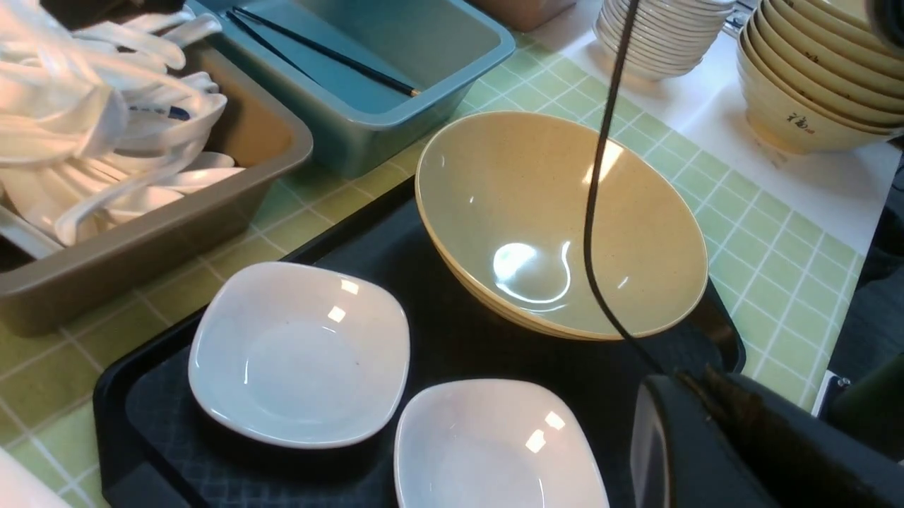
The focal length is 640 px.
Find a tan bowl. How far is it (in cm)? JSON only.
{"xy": [506, 159], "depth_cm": 54.2}
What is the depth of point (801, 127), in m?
0.727
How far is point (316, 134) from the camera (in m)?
0.518
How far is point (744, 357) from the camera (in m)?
0.527
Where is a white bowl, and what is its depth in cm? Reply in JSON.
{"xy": [299, 346], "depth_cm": 42.5}
